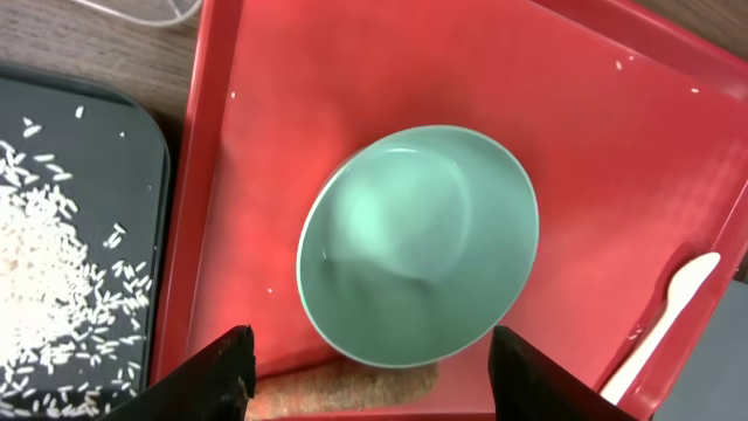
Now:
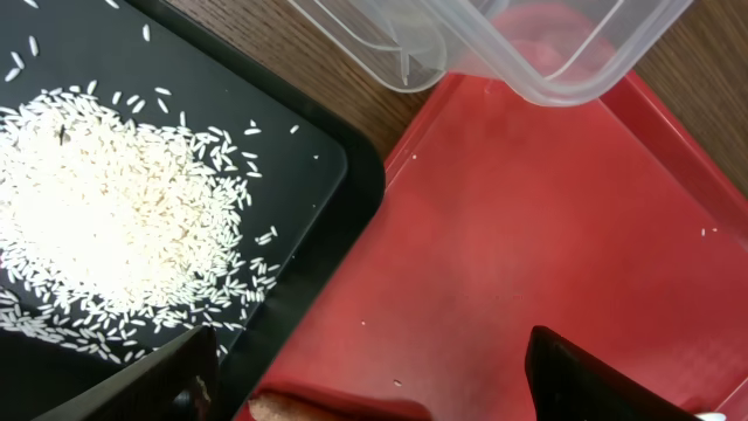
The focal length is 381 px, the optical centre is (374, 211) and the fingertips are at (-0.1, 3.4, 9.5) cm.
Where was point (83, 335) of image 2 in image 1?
out of view
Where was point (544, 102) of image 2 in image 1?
out of view
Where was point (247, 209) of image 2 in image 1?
[76, 216]
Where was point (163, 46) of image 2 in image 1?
out of view
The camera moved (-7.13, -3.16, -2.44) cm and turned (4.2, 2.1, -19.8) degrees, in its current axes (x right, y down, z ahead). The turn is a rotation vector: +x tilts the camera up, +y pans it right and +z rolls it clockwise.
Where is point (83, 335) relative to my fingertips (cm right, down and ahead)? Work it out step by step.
Match in image 1: out of view, so can't triangulate
Depth by eye ~ 19.3 cm
Right of the camera ~ -15.0 cm
Down from the camera ~ 6.3 cm
From the fingertips = (right, down, depth) - fingertips = (-15.0, 6.3, 19.3) - (-0.1, 3.4, 9.5) = (-14.9, 2.9, 9.8) cm
Would closing now pinch that exact spot? no
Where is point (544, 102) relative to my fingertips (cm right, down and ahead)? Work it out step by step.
Match in image 1: out of view, so can't triangulate
Depth by eye ~ 9.5 cm
Right of the camera = (x - centre x) * depth / focal length = (544 - 374) * 9.5 / 381 = 4.2 cm
Down from the camera = (y - centre y) * depth / focal length = (102 - 211) * 9.5 / 381 = -2.7 cm
From the fingertips = (right, down, depth) - fingertips = (4.2, -2.7, 9.5) - (-0.1, 3.4, 9.5) = (4.3, -6.1, 0.0) cm
Would closing now pinch that exact spot? no
